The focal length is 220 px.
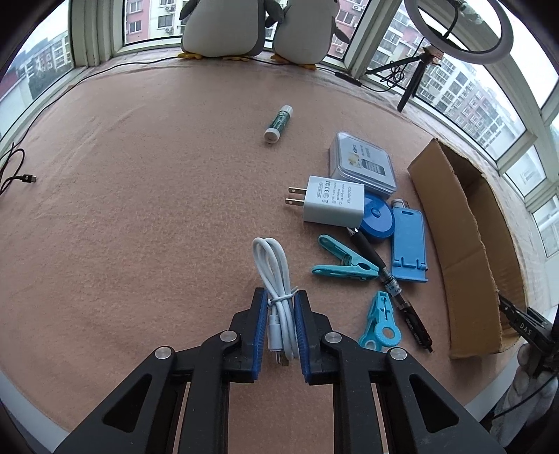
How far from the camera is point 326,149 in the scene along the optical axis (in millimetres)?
227

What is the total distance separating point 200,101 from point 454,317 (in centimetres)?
39.2

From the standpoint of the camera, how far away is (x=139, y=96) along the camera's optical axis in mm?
212

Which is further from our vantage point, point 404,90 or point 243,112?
point 404,90

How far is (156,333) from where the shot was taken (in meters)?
0.11

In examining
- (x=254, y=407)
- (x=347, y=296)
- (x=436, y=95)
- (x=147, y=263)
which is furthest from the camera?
(x=436, y=95)

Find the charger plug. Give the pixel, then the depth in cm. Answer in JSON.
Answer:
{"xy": [333, 204], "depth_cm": 15.6}

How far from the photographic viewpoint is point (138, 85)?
228 millimetres

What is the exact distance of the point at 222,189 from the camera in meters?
0.17

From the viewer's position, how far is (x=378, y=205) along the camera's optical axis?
0.19m

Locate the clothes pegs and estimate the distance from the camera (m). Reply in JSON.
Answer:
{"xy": [344, 262], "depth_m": 0.161}

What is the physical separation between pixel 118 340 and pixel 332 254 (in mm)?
173

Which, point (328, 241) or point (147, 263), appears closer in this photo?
point (147, 263)

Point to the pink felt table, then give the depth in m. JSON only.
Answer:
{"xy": [139, 209], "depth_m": 0.145}

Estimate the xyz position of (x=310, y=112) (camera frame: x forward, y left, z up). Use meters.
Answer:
(0.261, -0.041, 0.174)

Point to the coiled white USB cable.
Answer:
[276, 279]

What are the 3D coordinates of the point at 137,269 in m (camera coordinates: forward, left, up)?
(0.126, 0.101, -0.022)

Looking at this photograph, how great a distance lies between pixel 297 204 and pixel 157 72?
14.57 inches

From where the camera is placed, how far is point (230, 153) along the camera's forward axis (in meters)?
0.19

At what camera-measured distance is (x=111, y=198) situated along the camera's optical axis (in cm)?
14.2

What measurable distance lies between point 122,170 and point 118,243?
78mm
